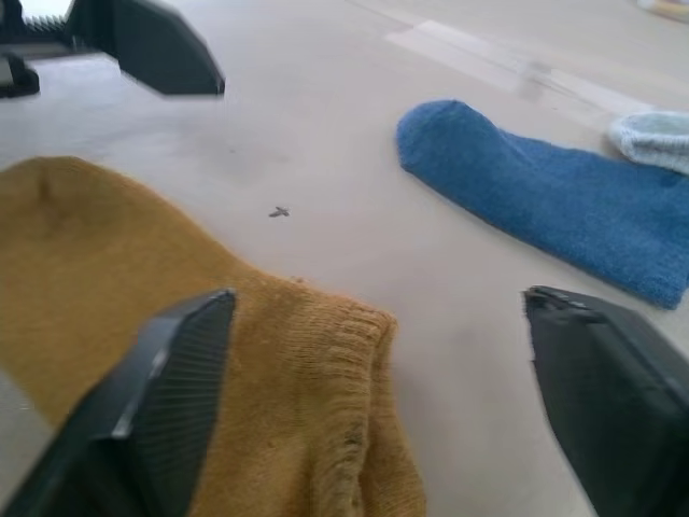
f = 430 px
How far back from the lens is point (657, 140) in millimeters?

209

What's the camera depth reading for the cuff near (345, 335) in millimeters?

118

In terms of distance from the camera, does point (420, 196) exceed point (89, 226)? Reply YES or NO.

YES

